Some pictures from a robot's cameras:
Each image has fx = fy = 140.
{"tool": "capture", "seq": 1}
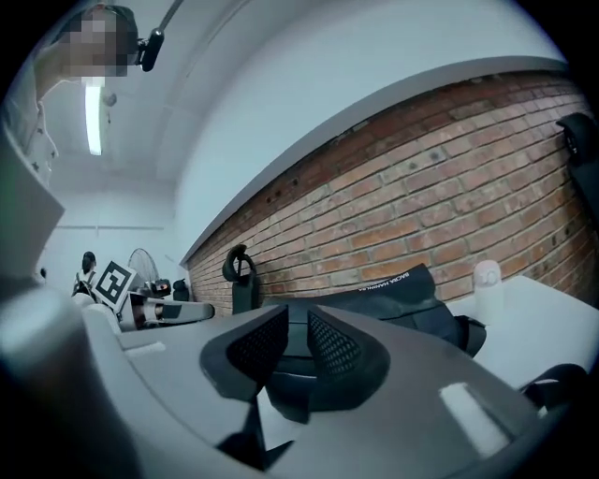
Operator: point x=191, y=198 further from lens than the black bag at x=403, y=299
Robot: yes
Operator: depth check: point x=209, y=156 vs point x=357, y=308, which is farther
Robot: point x=209, y=156
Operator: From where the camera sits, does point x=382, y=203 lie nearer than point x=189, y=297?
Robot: yes
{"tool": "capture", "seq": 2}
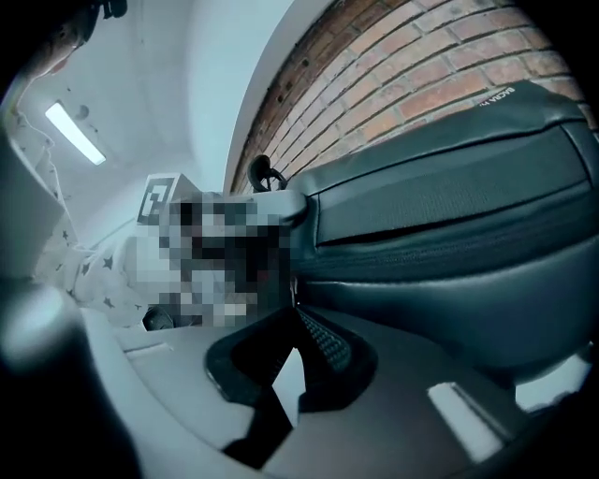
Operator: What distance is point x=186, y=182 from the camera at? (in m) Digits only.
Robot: 0.122
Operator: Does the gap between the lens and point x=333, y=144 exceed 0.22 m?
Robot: yes
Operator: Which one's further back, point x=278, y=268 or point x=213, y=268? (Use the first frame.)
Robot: point x=213, y=268
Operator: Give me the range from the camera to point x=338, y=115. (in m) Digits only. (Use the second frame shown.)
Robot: 0.351
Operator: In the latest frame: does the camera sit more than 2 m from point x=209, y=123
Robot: no
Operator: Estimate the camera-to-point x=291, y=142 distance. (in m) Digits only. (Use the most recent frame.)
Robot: 0.557
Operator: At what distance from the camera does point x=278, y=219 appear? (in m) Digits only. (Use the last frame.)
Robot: 0.121
